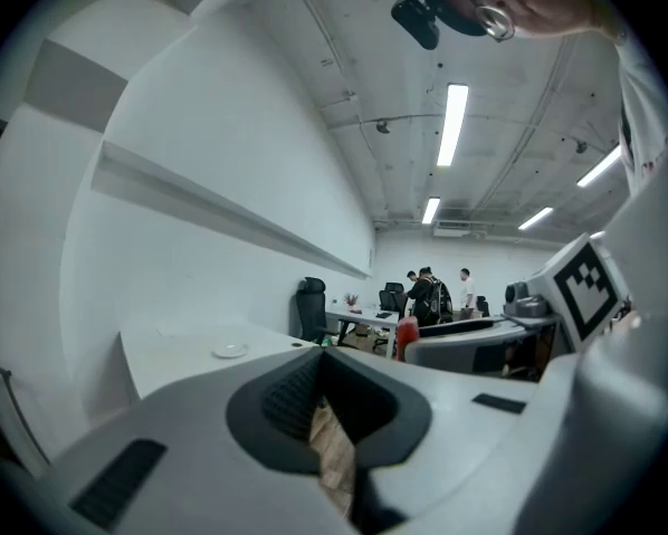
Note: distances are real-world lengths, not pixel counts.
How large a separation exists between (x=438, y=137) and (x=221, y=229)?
2.928m

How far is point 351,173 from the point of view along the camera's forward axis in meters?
2.642

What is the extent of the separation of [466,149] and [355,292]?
3317 mm

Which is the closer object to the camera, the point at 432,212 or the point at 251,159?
the point at 251,159

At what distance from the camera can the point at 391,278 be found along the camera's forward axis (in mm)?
4767

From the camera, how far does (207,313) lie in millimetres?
807

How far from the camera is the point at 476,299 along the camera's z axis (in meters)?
3.853

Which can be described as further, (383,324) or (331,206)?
(331,206)

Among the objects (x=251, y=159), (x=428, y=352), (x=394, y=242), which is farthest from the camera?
(x=394, y=242)

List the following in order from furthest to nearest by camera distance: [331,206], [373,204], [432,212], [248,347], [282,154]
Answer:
[373,204] → [432,212] → [331,206] → [282,154] → [248,347]

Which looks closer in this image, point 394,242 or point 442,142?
point 442,142

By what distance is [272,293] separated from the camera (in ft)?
4.322

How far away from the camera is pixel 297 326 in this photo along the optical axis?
1689mm

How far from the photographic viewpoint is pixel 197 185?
58.8 cm

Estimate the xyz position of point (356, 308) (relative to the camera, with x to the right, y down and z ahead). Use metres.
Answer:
(0.311, 0.560, 2.236)

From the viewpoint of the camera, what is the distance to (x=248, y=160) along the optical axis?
813 mm

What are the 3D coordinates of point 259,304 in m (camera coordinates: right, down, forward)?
(-0.563, 0.283, 1.198)

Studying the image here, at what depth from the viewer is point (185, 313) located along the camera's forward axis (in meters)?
0.687

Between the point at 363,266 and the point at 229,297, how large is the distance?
2976mm

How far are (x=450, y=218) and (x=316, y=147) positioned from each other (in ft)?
13.350

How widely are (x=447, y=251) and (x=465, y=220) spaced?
1.050m

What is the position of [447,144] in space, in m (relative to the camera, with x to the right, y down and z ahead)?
(1.341, -1.426, 1.501)

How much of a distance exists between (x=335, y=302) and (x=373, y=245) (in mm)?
2665
